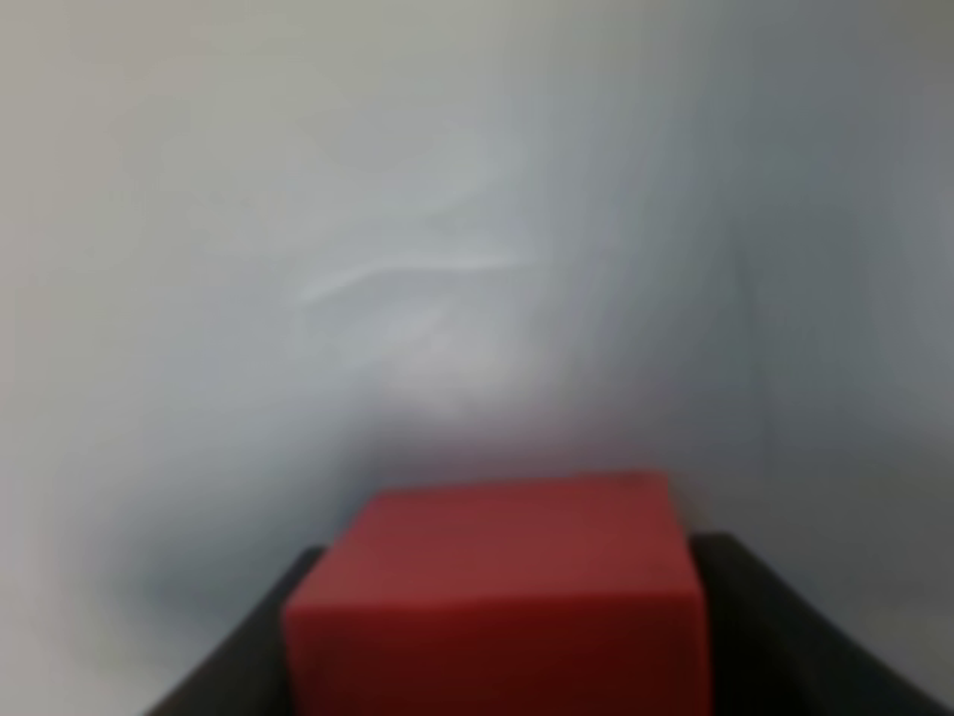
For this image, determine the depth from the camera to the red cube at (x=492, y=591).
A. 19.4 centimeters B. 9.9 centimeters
B
